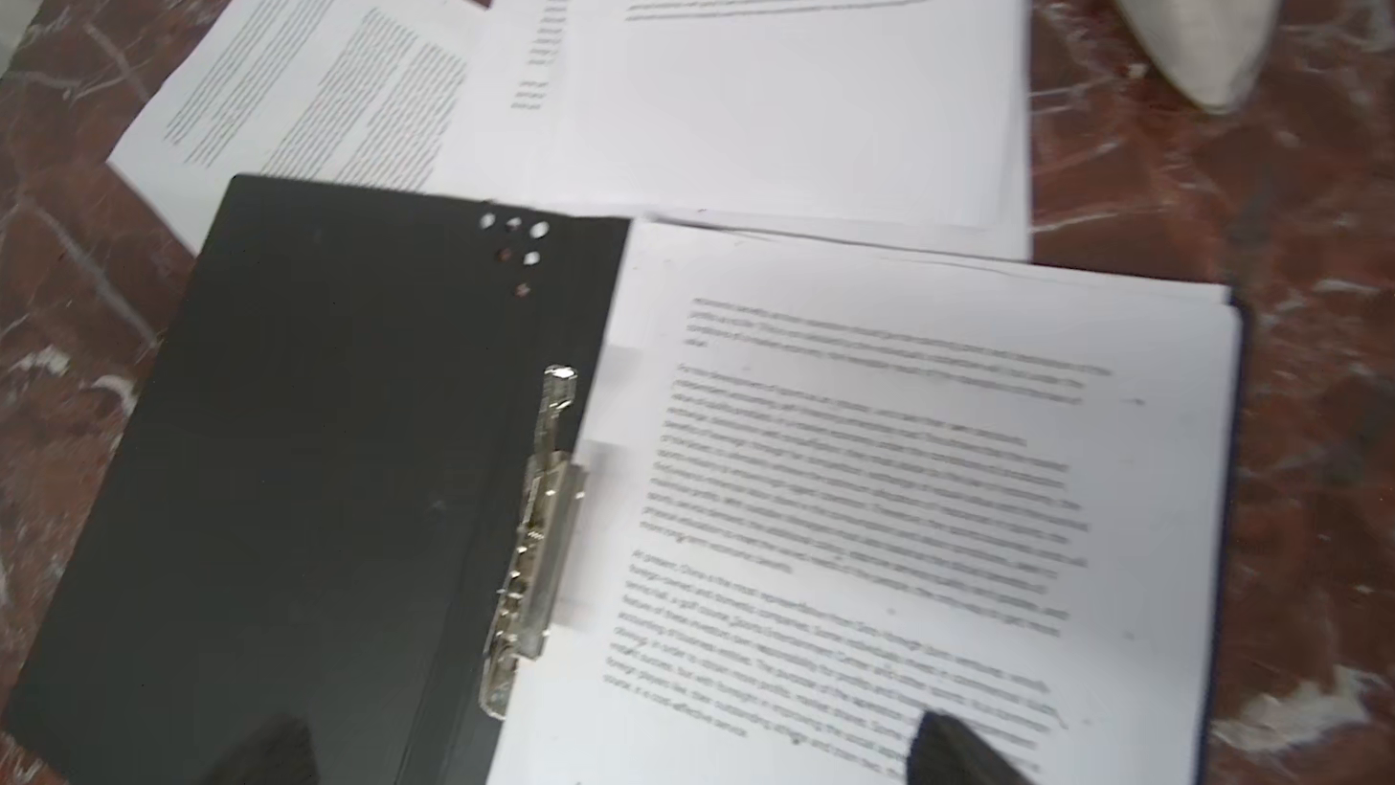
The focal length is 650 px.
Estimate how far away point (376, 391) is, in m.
0.319
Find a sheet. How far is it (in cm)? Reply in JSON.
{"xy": [906, 459], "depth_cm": 23.3}
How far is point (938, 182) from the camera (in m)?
0.257
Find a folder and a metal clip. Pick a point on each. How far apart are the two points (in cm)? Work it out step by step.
Folder: pixel (312, 527), depth ≈ 30.9 cm
Metal clip: pixel (554, 479), depth ≈ 25.2 cm
Offset across the image ≈ 12.3 cm
Depth offset = 30.9 − 25.2 = 5.7 cm
Distance = √(offset across the image² + depth offset²) = √(12.3² + 5.7²) = 13.6 cm
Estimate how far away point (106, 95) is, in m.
0.471
